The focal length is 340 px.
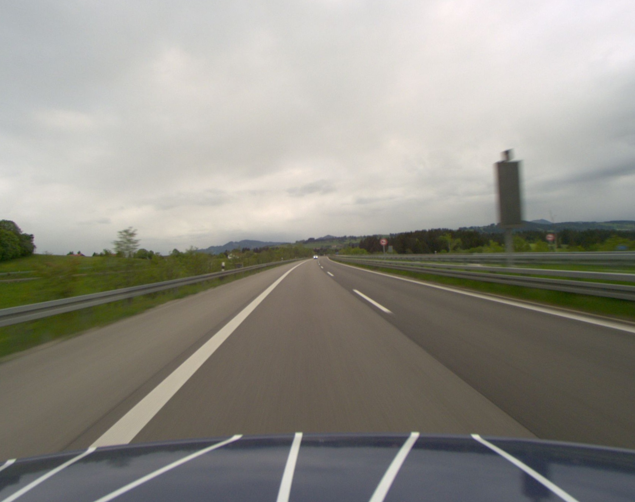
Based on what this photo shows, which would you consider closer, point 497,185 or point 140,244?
point 497,185

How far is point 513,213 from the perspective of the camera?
47.2 feet

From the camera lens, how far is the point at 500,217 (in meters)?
14.3

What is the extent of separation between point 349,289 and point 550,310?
27.5 feet

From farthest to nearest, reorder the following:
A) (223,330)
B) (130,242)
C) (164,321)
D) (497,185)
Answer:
(130,242) → (497,185) → (164,321) → (223,330)

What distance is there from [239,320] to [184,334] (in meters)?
1.73

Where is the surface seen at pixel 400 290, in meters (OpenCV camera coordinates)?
(3.56, 1.77, 15.36)

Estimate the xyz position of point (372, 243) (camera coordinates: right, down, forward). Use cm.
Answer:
(583, -82, 3863)

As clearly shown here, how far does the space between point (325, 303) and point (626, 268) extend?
9227mm

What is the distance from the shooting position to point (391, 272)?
86.6 ft

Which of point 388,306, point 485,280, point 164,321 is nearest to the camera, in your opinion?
point 164,321

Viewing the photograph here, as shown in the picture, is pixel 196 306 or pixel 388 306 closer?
pixel 388 306

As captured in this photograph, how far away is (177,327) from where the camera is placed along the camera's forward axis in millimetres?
8235

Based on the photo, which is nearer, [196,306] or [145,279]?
[196,306]

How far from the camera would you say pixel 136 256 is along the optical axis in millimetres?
22492

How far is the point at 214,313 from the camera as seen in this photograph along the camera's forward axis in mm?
10307

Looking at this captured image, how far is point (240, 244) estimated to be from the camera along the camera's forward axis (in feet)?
223

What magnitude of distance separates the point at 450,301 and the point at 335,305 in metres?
3.92

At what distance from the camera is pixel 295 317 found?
940 centimetres

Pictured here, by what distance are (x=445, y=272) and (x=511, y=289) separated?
5305mm

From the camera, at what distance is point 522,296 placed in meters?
10.9

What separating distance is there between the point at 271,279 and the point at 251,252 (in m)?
53.3

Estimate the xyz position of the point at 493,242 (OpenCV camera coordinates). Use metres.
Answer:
(34.96, -1.62, 71.63)
